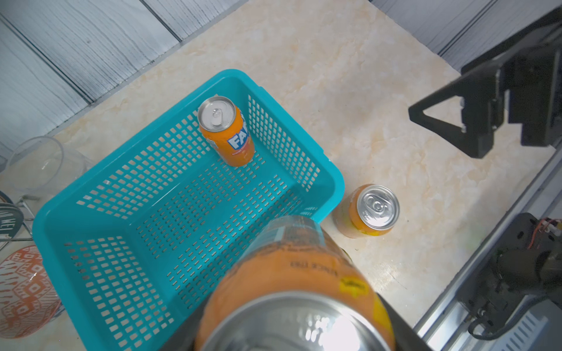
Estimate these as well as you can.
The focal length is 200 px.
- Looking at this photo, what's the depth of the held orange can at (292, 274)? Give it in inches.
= 2.3
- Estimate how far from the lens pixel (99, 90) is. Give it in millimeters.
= 430
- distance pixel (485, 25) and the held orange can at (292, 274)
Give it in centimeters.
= 62.3
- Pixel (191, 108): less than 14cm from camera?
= No.
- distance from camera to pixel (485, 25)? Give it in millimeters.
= 401
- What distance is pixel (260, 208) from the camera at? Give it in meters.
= 0.355
